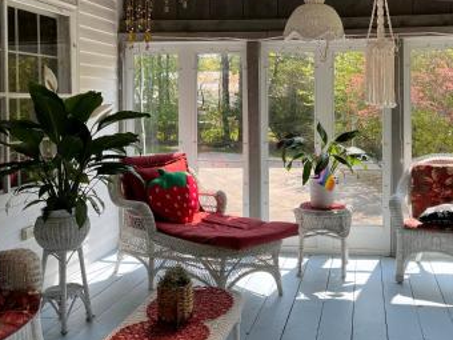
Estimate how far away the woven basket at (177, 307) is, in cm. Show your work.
Edges: (176, 285), (176, 327)
Real size ≈ 19.0 cm
Size in pixels = 327 - 285 = 42 px
Focal length ≈ 590 px
Distance from the camera = focal length × real size / size in pixels = 590 × 19.0 / 42 = 266.9 cm
